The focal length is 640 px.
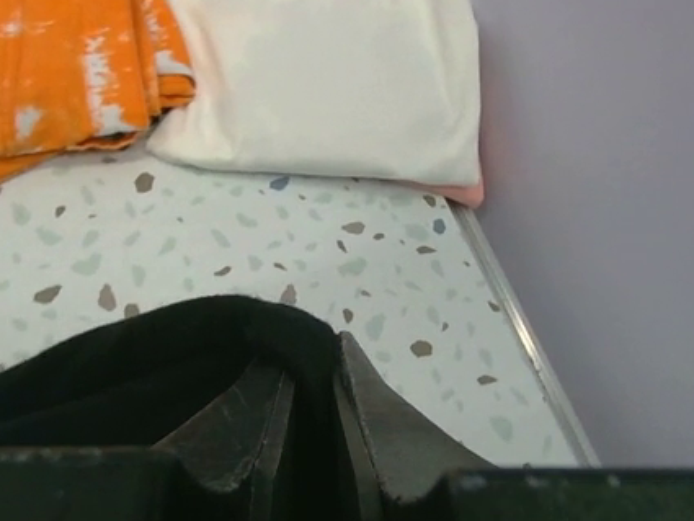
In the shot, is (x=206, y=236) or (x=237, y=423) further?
(x=206, y=236)

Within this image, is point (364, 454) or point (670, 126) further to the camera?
point (670, 126)

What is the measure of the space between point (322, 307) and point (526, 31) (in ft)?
0.93

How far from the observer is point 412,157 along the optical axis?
54.6 centimetres

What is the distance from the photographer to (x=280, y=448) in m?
0.08

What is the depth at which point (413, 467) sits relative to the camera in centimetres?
7.4

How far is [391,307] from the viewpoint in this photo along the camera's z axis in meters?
0.52

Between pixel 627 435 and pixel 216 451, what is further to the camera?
pixel 627 435

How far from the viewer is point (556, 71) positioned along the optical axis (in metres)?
0.52

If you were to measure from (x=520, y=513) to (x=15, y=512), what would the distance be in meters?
0.03

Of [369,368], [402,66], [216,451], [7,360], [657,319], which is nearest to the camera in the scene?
[216,451]

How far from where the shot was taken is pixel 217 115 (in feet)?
1.71

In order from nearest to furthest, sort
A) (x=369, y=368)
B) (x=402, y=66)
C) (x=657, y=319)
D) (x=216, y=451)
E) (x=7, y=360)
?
(x=216, y=451), (x=369, y=368), (x=7, y=360), (x=657, y=319), (x=402, y=66)

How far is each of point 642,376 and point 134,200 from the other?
41.7cm

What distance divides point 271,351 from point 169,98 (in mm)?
430

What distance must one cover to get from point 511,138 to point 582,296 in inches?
5.91

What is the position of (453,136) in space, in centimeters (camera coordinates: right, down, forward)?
(9.1, -10.6, 55.8)

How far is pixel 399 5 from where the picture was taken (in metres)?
0.57

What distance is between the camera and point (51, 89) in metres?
0.45

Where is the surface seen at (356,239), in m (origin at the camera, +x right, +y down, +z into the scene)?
(0.008, -0.018, 0.539)

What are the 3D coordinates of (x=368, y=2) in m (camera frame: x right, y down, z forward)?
(0.019, -0.230, 0.576)

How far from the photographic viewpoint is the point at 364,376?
11.4cm

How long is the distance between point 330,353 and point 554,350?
0.49 meters
